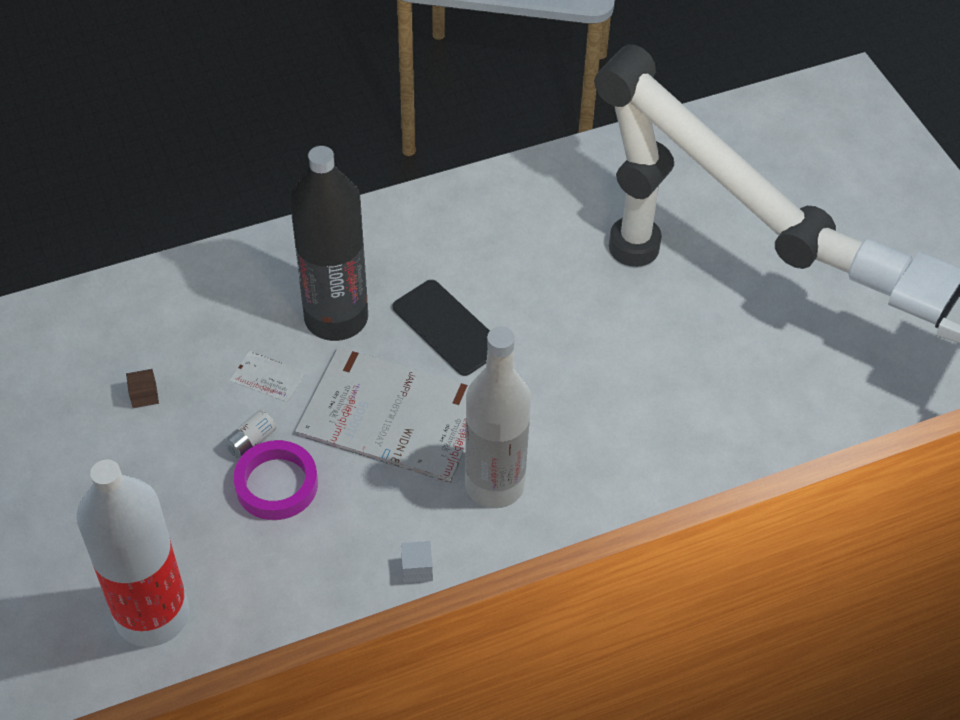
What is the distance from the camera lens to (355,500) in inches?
76.46

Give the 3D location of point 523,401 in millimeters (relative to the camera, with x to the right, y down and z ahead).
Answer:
(50, 48, 1792)

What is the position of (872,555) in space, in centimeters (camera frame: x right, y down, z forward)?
(36.3, 18.1, 143.6)

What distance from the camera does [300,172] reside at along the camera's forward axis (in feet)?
11.013

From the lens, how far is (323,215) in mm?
1899

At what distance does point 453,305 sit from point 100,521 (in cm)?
66.3

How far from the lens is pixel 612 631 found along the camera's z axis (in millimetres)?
1339

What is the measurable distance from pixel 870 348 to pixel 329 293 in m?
0.731

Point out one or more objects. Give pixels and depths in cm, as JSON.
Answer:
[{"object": "bottle", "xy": [329, 249], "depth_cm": 194.1}]

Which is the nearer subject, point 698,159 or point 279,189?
point 698,159

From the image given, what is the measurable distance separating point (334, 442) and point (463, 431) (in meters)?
0.166

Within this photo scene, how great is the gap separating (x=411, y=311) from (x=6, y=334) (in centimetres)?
54.5

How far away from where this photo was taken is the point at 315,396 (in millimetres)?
2024

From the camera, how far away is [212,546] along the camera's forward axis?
1.900 m

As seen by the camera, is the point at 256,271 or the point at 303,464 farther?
the point at 256,271

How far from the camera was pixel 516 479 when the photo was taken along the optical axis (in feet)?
6.239

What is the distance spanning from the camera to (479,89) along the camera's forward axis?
3.519 meters

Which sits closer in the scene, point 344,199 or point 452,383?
point 344,199
